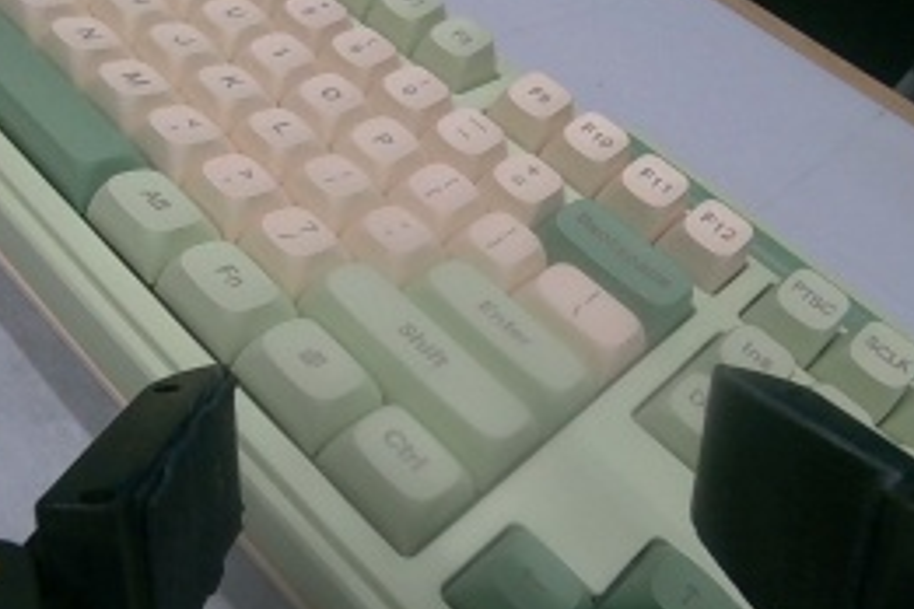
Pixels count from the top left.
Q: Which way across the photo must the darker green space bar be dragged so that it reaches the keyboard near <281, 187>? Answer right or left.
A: right
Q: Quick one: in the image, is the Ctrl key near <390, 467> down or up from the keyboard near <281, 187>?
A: down
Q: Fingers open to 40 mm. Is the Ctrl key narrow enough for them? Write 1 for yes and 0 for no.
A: 1
